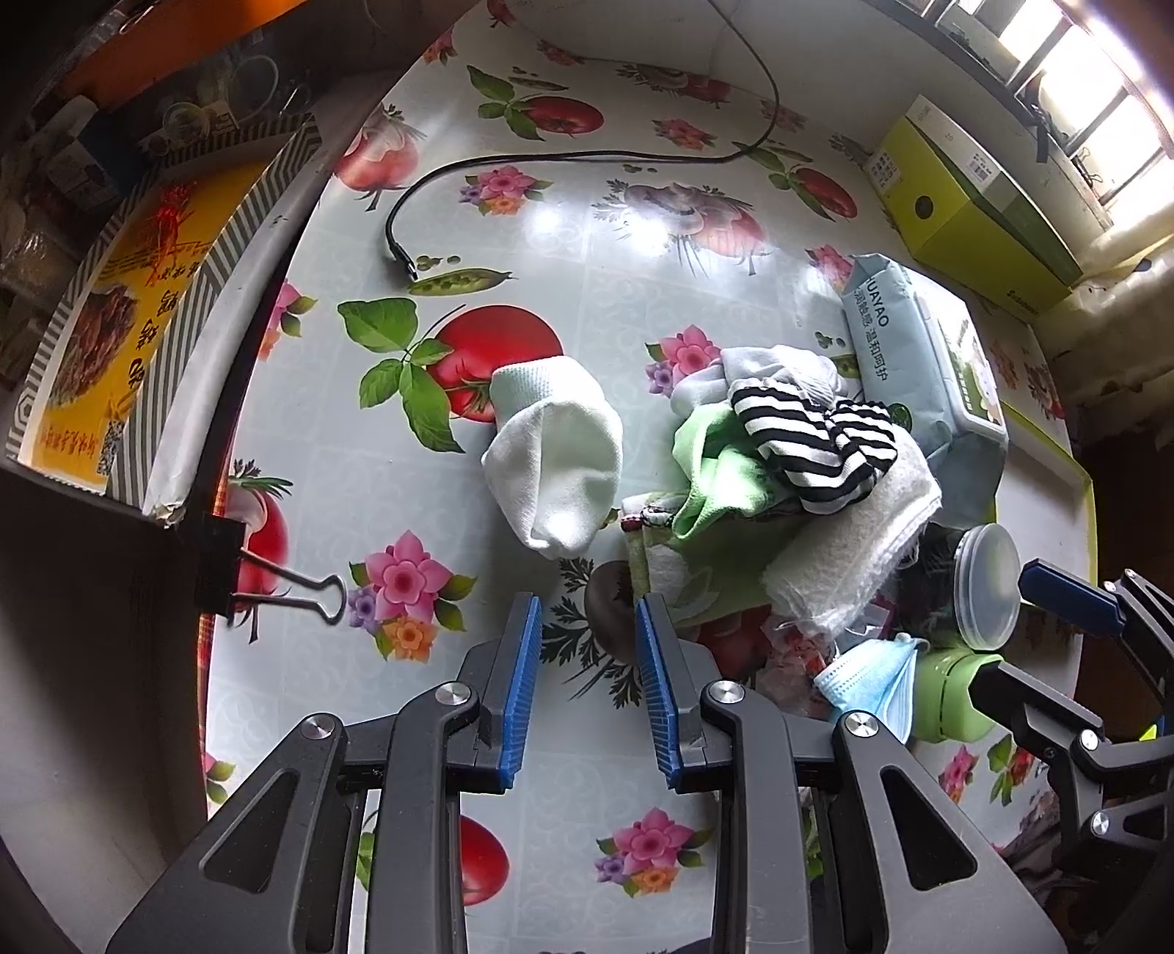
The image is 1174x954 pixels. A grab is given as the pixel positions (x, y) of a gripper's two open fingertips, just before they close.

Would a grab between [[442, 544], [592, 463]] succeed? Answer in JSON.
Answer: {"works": false, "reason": "finger_hits_object"}

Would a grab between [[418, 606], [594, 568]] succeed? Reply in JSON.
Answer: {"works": false, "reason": "slips"}

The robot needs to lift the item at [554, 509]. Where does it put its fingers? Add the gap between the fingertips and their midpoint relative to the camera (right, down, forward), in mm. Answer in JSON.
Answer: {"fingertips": [[463, 446], [636, 520]], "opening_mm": 72, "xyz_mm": [-13, -4, 171]}

